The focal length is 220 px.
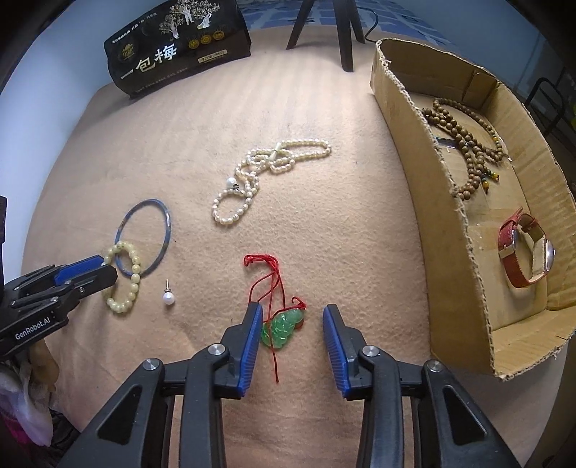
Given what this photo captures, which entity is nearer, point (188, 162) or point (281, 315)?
point (281, 315)

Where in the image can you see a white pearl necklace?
[252, 176]

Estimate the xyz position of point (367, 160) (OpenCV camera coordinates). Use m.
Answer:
(0.059, -0.069, 0.154)

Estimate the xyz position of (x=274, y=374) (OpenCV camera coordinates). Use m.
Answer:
(-0.010, 0.076, 0.120)

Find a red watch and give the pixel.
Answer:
(522, 252)

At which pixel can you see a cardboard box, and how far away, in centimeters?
[446, 202], 8.0 centimeters

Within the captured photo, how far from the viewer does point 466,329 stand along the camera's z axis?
0.070 meters

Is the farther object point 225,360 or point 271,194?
point 271,194

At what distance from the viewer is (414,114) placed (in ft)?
0.293

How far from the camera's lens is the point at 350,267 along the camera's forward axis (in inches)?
5.24

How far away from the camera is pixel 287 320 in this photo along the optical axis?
0.416ft

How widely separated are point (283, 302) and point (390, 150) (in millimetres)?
143

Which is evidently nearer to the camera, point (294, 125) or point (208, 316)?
point (208, 316)

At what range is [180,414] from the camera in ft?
0.387

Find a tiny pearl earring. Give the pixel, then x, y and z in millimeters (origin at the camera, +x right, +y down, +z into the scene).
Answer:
(167, 297), at (-86, 34, 136)

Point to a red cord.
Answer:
(300, 306)

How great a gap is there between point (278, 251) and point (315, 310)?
0.145ft

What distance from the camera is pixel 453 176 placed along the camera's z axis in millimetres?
136

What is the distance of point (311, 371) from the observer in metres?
0.118

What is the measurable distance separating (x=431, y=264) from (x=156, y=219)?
0.207 m

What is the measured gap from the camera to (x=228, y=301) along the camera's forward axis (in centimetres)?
13.6

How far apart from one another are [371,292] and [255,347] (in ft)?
0.252
